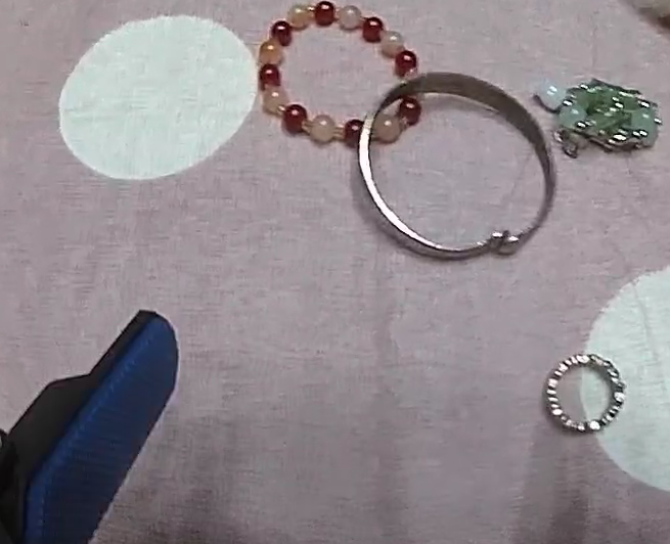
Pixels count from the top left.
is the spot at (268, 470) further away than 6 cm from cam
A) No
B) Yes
B) Yes
